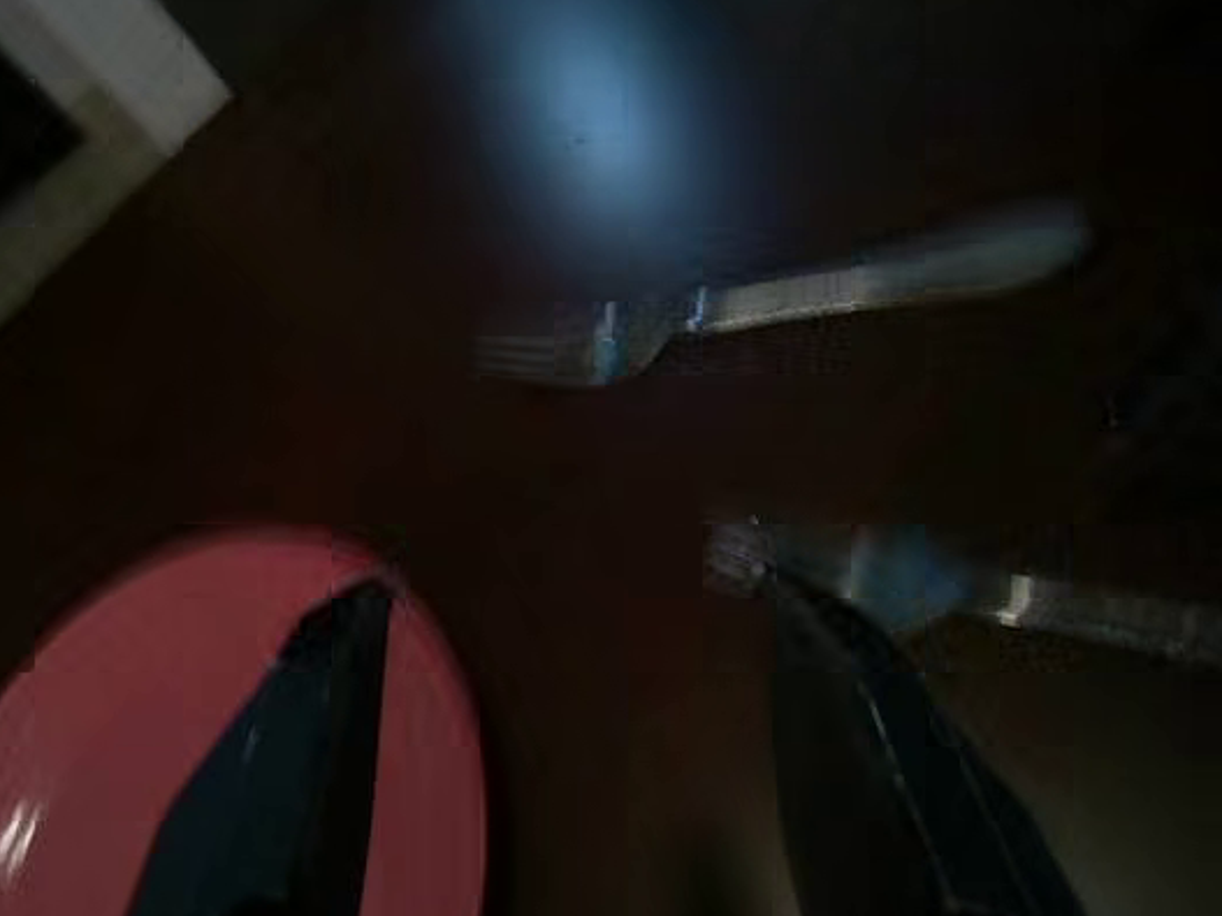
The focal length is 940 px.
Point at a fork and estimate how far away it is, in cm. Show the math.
Position in the image: (982, 256)
Edges: (483, 372), (1086, 231)
Apparent span = √((1086 - 483)² + (372 - 231)²) = 619 px
Actual span ≈ 17.7 cm
Distance = focal length × actual span / apparent span = 940 × 17.7 / 619 = 26.9 cm
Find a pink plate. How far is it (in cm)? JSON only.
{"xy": [54, 801], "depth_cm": 31.6}
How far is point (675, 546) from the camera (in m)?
0.252
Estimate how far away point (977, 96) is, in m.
0.282
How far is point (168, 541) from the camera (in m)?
0.356
